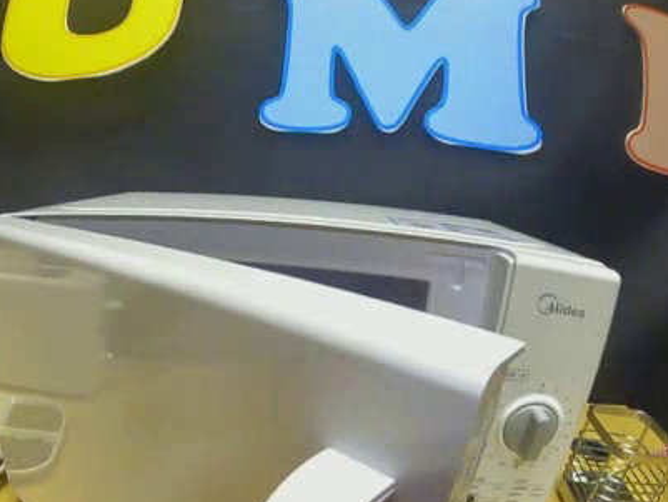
depth check: pixel (29, 361) vs pixel (89, 381), which is farther
A: pixel (29, 361)
B: pixel (89, 381)
A

Does pixel (503, 174) lie farther from the camera than pixel (5, 286)?
A: No
B: Yes
B

Any idea how far pixel (214, 391) is from pixel (560, 200)?
A: 616 millimetres
B: 421 millimetres
A

Which is more close to camera, pixel (214, 391) or pixel (650, 249)?
A: pixel (214, 391)
B: pixel (650, 249)
A

Compute the depth of pixel (560, 200) in camera coordinates.
A: 1328 millimetres
B: 2680 millimetres
C: 5407 millimetres
D: 658 millimetres
D

Length of the straight line joining pixel (5, 286) and pixel (503, 174)?
A: 366 millimetres
B: 897 millimetres
C: 573 millimetres
C

